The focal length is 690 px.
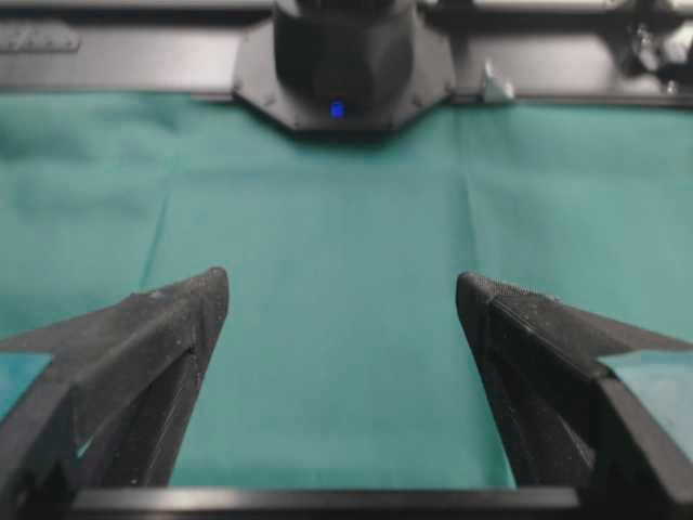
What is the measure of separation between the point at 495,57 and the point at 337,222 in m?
0.281

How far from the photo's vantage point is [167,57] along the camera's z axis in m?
0.687

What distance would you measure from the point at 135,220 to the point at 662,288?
391 mm

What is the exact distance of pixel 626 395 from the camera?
0.091 m

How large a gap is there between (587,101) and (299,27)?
0.879 ft

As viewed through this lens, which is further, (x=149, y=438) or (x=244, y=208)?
(x=244, y=208)

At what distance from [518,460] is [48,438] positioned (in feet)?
0.277

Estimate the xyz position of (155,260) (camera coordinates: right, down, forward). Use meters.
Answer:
(-0.131, 0.004, 0.503)

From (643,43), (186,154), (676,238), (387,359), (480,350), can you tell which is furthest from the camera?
(643,43)

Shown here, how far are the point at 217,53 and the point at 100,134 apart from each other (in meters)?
0.163

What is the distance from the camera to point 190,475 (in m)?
0.394

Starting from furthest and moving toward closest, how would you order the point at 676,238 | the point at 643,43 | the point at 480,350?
the point at 643,43
the point at 676,238
the point at 480,350

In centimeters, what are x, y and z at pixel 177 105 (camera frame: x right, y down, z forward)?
(-14.1, -13.4, 61.4)

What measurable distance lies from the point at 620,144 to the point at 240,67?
342 mm

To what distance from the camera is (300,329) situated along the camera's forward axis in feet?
1.515

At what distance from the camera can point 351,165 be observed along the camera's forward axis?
1.875 feet

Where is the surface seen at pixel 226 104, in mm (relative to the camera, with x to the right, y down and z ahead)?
(-97, -136, 619)

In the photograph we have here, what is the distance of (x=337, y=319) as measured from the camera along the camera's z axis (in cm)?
46.7

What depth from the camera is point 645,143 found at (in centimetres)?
58.9

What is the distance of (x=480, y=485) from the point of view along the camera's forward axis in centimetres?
38.9

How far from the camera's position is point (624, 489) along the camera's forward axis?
0.090 meters

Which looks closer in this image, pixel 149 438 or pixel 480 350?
pixel 149 438

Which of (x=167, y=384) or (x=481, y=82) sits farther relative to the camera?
(x=481, y=82)
